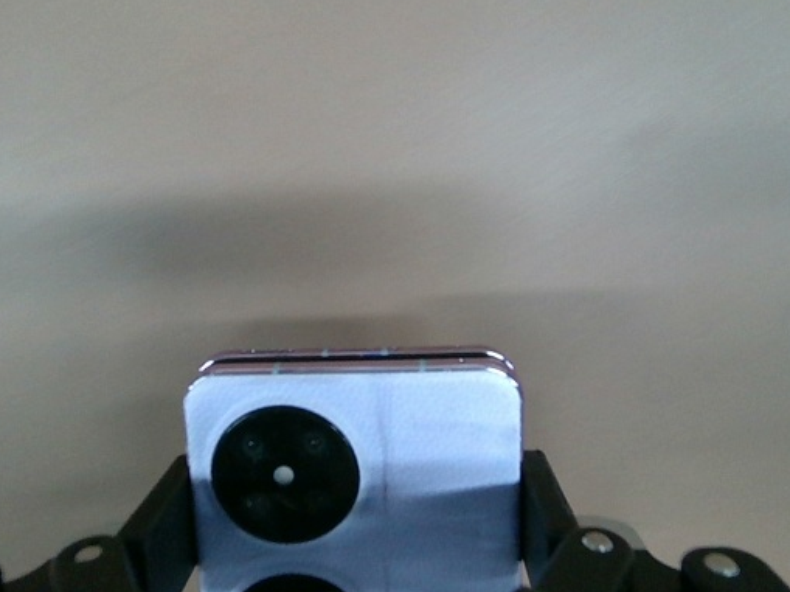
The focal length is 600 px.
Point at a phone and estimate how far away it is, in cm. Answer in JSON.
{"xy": [357, 473], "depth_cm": 12.9}
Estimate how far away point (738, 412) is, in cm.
20.9
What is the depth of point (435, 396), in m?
0.128
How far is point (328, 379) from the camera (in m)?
0.127
